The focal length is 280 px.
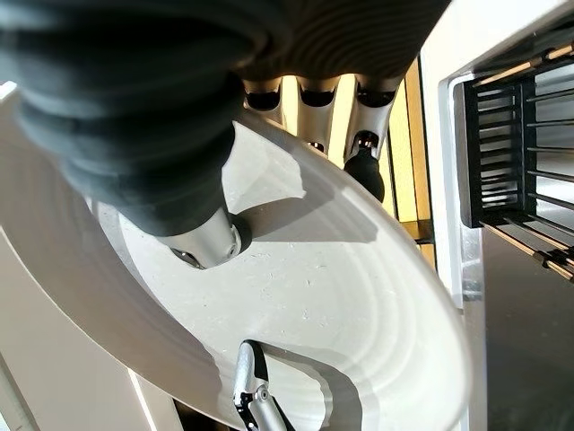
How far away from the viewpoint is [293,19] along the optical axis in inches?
2.40

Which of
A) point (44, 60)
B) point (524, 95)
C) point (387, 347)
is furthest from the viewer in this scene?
point (524, 95)

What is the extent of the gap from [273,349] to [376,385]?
6.6cm

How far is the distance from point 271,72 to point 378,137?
62 mm

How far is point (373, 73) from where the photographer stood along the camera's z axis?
88mm

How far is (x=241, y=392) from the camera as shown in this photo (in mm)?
165

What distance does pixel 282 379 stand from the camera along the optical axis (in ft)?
0.65

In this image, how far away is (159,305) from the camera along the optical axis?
0.21m

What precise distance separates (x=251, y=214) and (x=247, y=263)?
3.7 cm

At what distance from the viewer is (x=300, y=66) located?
79mm

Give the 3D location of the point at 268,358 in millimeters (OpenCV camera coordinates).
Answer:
(-3, 90, 198)

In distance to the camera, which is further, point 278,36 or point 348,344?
point 348,344

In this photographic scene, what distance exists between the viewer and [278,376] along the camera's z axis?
0.20 meters

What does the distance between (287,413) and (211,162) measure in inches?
7.76

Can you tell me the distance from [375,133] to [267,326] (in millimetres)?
132

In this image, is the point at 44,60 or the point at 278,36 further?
the point at 278,36

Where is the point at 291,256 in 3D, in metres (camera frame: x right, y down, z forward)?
(0.010, 0.015, 0.154)

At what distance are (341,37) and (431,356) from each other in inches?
5.44

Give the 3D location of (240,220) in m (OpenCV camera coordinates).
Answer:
(-0.017, -0.004, 0.144)

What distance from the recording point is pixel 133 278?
7.86 inches

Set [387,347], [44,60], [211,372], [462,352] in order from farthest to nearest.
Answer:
[211,372], [387,347], [462,352], [44,60]

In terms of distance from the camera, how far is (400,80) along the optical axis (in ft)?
0.32
